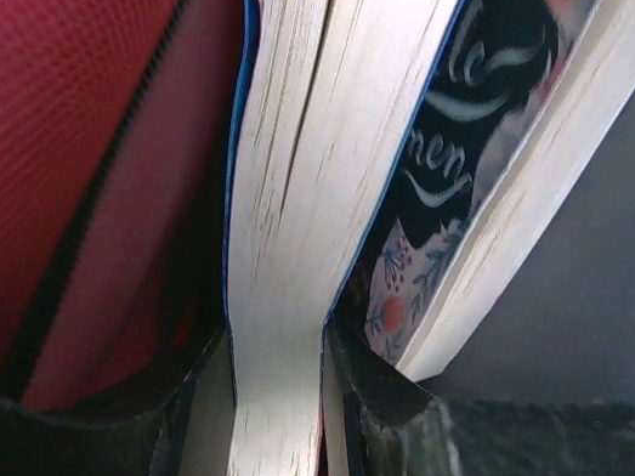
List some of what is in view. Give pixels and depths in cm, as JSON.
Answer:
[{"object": "blue-covered book", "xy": [289, 209], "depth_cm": 10.1}, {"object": "dark floral cover", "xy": [447, 148], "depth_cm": 11.8}]

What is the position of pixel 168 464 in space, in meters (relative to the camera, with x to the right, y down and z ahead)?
(-0.021, 0.032, 0.064)

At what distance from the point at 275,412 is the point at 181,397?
6.9cm

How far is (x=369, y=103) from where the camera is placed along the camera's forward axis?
0.294 ft

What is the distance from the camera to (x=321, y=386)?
13.4cm

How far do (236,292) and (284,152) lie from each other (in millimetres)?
37

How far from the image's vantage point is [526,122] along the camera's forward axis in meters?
0.109

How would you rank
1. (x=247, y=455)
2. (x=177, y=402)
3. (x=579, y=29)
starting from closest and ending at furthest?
(x=177, y=402) → (x=579, y=29) → (x=247, y=455)

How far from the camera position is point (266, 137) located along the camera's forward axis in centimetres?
9.1

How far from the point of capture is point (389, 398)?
0.249 ft

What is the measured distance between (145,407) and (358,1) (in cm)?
7.1

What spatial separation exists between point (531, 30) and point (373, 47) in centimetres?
4.0

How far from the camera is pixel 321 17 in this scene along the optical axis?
7.9cm

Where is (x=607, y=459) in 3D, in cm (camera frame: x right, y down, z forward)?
(1.9, 1.5, 3.1)

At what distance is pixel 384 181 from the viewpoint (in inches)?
3.93

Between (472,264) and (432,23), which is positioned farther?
(472,264)

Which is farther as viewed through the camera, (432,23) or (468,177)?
(468,177)

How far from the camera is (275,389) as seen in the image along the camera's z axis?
134 mm
